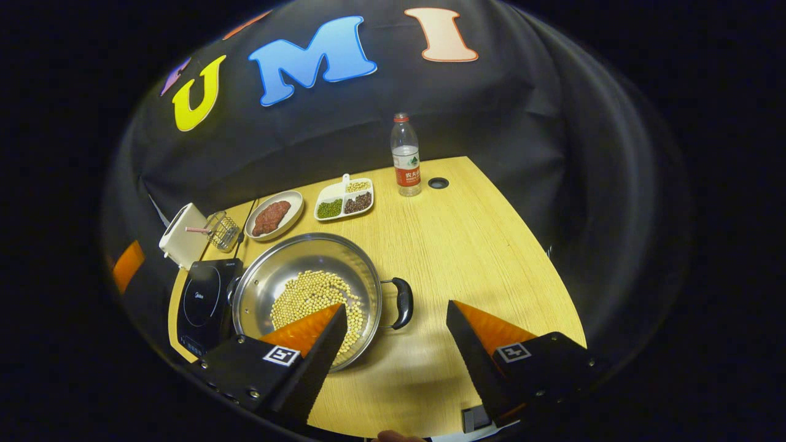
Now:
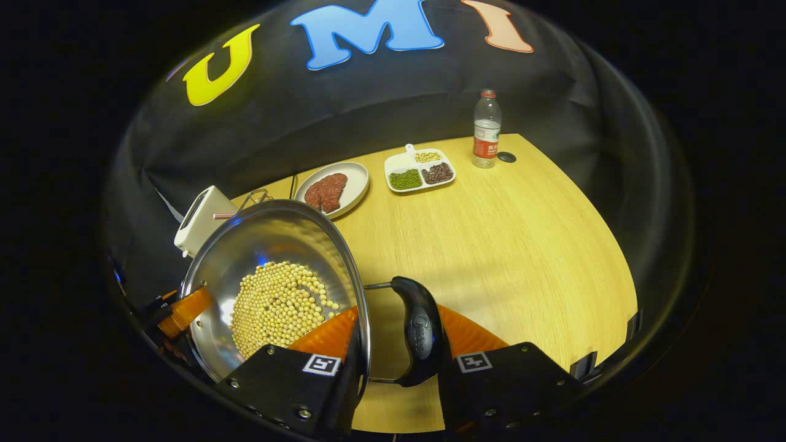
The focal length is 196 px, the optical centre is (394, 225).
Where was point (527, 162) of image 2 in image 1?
[461, 187]
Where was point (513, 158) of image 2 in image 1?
[446, 184]
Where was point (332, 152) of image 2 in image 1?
[285, 180]
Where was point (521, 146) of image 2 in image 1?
[462, 170]
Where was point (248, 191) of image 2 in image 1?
[221, 209]
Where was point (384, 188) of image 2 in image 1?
[311, 216]
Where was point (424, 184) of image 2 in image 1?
[341, 213]
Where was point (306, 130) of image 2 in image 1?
[263, 160]
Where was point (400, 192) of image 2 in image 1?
[322, 220]
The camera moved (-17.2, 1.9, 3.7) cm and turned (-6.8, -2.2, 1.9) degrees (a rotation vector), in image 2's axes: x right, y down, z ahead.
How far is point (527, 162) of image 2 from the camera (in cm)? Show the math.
In image 1: (461, 187)
Lens distortion: too large to triangulate
Depth ≈ 41.2 cm
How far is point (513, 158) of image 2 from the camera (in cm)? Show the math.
In image 1: (446, 184)
Lens distortion: too large to triangulate
Depth ≈ 43.0 cm
